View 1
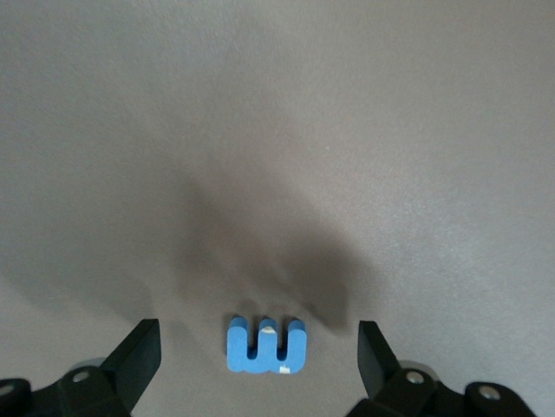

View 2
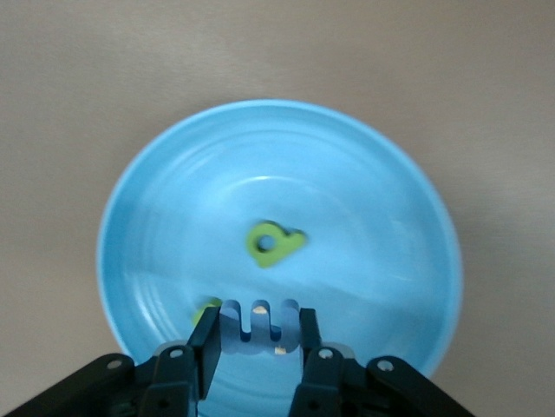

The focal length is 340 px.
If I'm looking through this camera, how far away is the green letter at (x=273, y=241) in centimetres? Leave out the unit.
20.0
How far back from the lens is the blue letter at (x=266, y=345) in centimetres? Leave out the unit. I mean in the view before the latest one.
15.2
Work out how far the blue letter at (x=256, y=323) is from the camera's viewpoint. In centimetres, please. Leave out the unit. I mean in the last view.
14.7
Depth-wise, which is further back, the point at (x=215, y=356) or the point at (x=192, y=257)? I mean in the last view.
point at (x=192, y=257)
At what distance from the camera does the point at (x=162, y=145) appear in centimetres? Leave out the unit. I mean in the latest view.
17.5
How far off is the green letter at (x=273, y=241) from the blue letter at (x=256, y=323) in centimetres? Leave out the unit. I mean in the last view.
6.2
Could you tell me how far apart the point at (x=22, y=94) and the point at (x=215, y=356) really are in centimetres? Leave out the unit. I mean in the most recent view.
19.6
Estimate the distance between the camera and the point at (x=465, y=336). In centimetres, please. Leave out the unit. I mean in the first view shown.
15.9
